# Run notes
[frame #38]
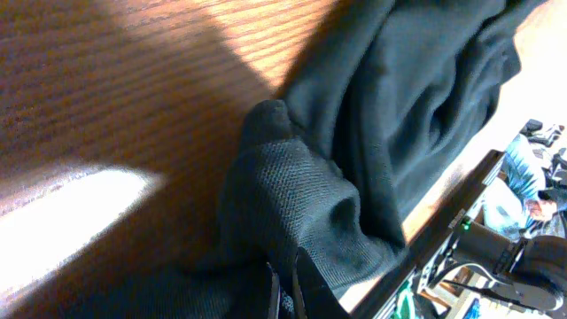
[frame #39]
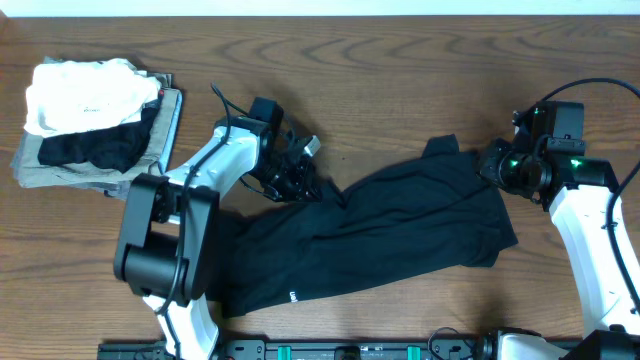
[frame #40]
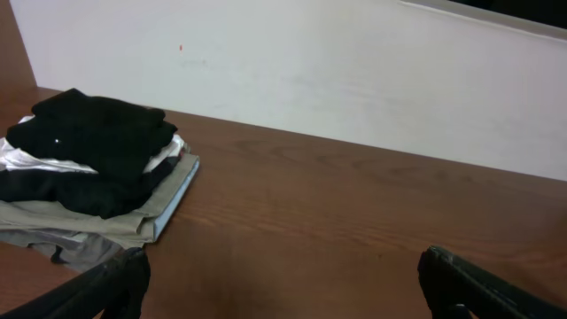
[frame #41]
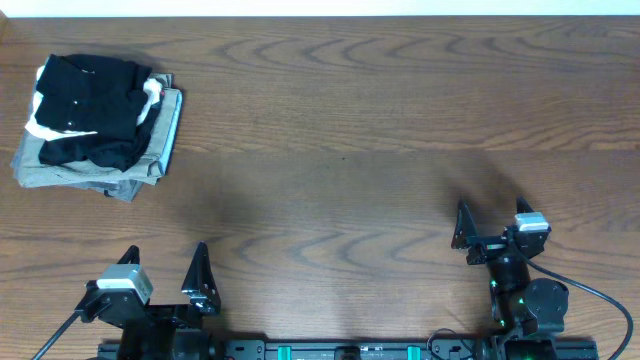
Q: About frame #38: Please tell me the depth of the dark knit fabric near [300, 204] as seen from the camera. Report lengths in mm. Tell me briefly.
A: Roughly 99 mm from the viewpoint.
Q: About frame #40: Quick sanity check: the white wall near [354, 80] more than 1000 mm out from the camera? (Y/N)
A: N
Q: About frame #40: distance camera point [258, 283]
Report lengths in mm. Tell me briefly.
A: Depth: 423 mm.
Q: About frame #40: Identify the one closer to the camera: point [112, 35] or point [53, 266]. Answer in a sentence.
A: The nearer one is point [53, 266].
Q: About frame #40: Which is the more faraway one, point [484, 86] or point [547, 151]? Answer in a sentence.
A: That would be point [547, 151].
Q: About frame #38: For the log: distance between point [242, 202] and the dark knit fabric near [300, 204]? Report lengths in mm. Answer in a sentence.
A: It's about 21 mm.
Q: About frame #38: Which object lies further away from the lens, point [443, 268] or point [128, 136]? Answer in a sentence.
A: I think point [443, 268].
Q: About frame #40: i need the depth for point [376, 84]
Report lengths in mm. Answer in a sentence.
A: I'd estimate 703 mm.
